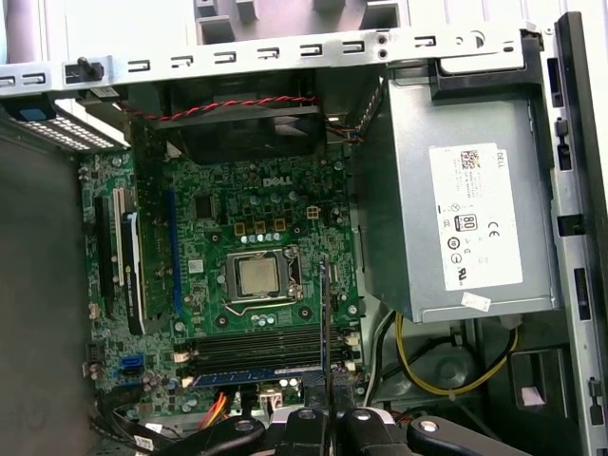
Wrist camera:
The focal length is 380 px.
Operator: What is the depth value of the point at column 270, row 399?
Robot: 0.31 m
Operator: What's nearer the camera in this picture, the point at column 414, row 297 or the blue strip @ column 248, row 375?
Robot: the point at column 414, row 297
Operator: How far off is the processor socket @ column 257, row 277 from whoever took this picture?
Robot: 0.34 m
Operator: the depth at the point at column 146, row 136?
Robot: 0.30 m
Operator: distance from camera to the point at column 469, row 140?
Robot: 0.21 m
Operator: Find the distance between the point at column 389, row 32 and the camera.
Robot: 0.19 m
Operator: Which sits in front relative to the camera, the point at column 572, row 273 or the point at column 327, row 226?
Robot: the point at column 572, row 273
